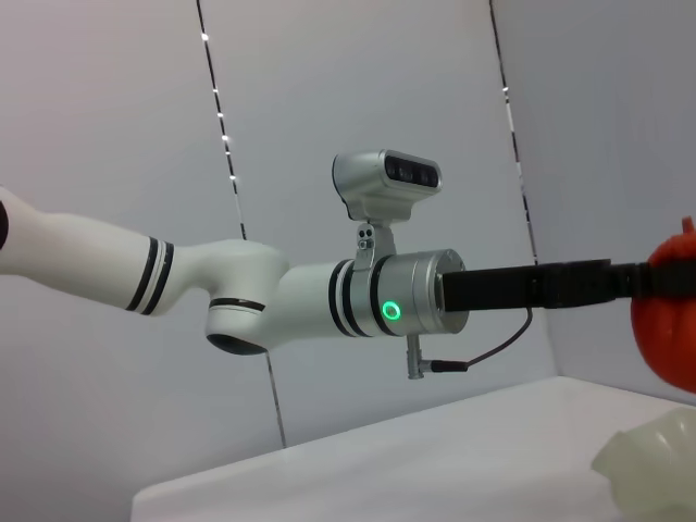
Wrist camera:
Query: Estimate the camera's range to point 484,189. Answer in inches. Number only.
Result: 37.3
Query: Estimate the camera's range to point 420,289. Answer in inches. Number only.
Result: 17.3
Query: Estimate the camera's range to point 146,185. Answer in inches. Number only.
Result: 33.4
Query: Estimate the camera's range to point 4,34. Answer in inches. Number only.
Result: 32.1
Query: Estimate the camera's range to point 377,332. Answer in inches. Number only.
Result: 18.6
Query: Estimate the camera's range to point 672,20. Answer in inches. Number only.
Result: 25.8
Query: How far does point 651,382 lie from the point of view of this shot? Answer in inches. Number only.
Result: 30.8
